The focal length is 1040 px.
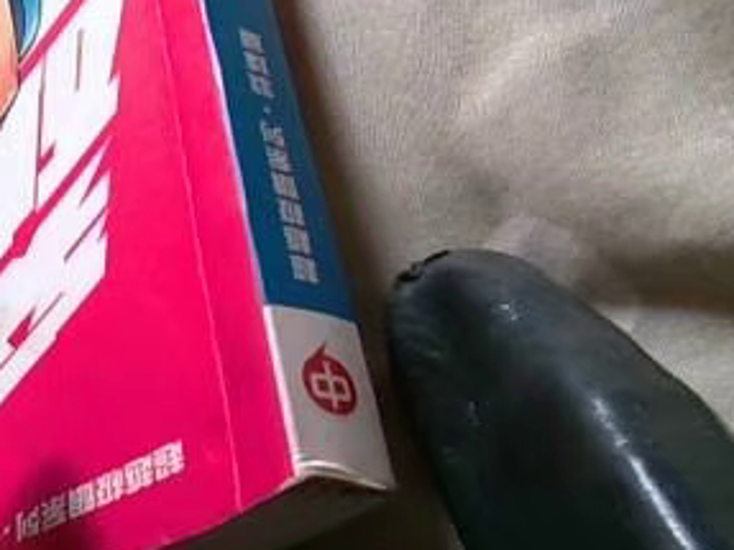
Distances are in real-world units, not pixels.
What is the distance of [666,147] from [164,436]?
53 mm

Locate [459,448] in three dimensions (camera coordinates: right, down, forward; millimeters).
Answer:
(8, 17, 98)

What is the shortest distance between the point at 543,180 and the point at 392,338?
2.1 cm

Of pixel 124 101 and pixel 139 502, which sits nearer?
pixel 139 502

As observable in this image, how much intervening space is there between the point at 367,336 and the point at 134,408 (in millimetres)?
26

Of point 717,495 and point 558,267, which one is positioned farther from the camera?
point 558,267

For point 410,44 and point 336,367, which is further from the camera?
point 410,44

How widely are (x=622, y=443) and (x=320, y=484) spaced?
0.03 meters

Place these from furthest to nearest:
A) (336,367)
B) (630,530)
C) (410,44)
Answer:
(410,44)
(336,367)
(630,530)

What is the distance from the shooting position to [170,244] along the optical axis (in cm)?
10.3

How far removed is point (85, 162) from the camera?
11.7cm

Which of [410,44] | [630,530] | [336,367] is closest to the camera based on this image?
[630,530]

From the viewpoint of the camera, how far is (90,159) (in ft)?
0.38

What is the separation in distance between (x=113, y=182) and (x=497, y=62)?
0.04 m

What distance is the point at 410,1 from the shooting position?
117 mm

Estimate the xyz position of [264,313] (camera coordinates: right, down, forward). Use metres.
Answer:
(-0.010, 0.004, 0.092)

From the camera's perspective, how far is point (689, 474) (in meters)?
0.07

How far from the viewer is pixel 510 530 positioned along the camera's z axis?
3.55 inches

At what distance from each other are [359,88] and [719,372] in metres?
0.05

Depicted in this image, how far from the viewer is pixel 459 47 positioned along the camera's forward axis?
0.11 meters

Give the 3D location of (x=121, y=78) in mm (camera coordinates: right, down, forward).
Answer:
(-29, -23, 118)

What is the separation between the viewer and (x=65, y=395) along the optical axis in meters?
0.11

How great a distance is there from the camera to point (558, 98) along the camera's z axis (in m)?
0.10
